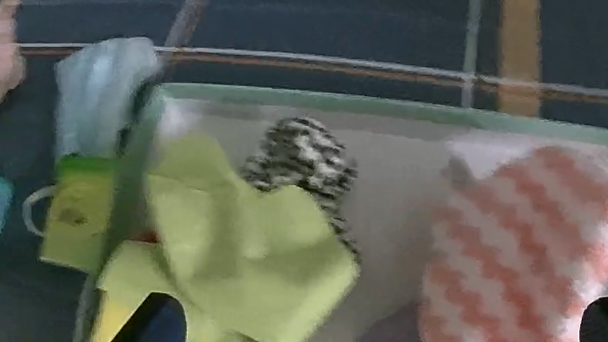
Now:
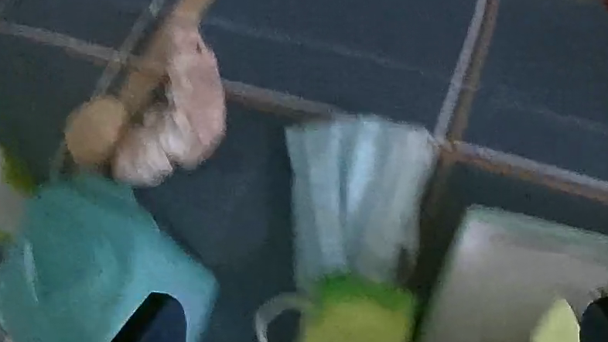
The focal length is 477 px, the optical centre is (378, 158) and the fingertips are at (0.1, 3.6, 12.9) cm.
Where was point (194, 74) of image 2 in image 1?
out of view
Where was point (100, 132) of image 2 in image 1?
out of view
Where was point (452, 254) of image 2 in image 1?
[138, 123]
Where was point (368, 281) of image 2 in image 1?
[94, 158]
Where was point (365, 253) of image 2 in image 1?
[95, 138]
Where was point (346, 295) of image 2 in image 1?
[72, 169]
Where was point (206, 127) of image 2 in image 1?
[2, 72]
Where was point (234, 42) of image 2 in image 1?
[42, 13]
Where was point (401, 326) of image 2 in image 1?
[108, 185]
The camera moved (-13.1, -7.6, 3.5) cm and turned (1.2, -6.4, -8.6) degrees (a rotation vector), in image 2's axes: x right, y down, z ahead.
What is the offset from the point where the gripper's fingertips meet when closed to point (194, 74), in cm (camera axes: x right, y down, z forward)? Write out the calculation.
Match in image 1: out of view, so can't triangulate
Depth by eye: about 25.0 cm
Right of the camera: about -10.3 cm
Down from the camera: about -4.7 cm
From the fingertips = (right, down, depth) - fingertips = (-10.3, -4.7, 25.0) - (0.1, 3.6, 12.9) = (-10.4, -8.3, 12.1) cm
Would closing now pinch that exact spot? no
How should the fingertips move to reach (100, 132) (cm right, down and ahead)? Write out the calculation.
Match in image 1: out of view, so can't triangulate
Depth by eye: about 27.2 cm
Right of the camera: about -18.1 cm
Down from the camera: about -1.7 cm
From the fingertips = (right, down, depth) - fingertips = (-18.1, -1.7, 27.2) - (0.1, 3.6, 12.9) = (-18.2, -5.3, 14.3) cm
Would closing now pinch that exact spot? no
